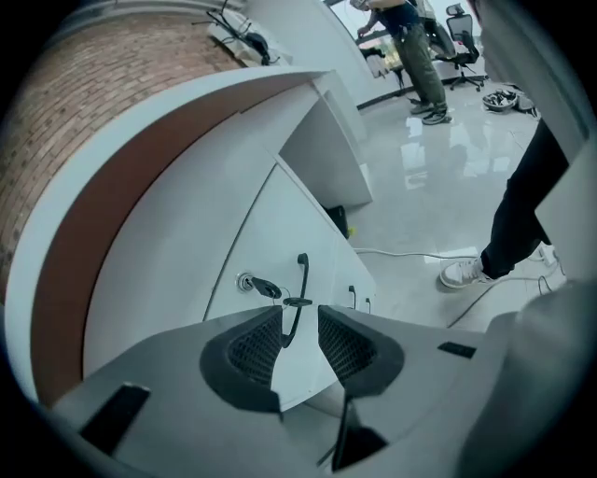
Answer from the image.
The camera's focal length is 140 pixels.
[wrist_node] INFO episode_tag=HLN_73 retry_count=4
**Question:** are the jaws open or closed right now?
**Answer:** The jaws are open, with a clear gap between them.

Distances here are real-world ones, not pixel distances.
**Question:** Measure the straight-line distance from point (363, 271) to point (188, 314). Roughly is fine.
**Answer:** 0.44m

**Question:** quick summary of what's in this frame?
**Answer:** Fisheye view past two dark gripper pads at a white cabinet with black handles and a key in its lock, with people standing on a shiny floor in the background.

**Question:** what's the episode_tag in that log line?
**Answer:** The episode_tag is HLN_73.

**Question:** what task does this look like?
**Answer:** It looks like the gripper is reaching for the front of a white cabinet, probably to open it or work the key.

